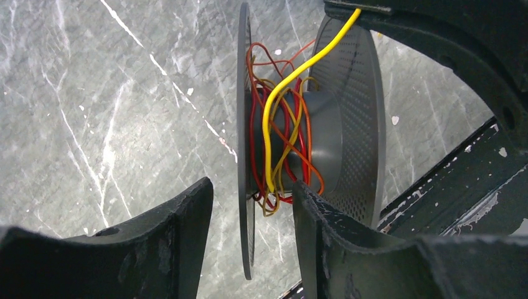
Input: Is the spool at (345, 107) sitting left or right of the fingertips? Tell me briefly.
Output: Right, no doubt.
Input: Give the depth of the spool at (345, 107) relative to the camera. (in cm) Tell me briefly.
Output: Close to 17 cm.
